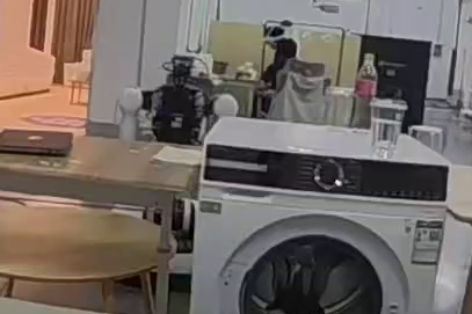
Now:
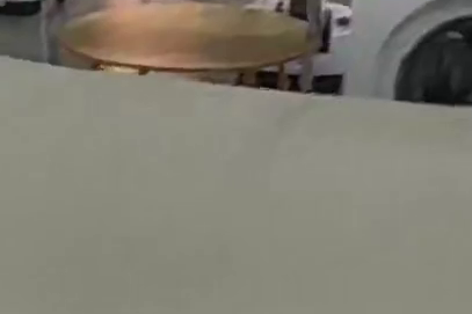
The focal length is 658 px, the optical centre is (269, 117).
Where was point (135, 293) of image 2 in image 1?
out of view
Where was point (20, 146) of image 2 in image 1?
out of view
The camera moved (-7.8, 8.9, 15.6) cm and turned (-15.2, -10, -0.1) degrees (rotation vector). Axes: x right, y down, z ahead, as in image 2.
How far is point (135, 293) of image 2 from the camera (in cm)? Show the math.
In image 1: out of view, so can't triangulate
Depth by eye ≈ 53.3 cm
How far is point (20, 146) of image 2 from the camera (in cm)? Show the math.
In image 1: out of view, so can't triangulate
Depth by eye ≈ 78.8 cm
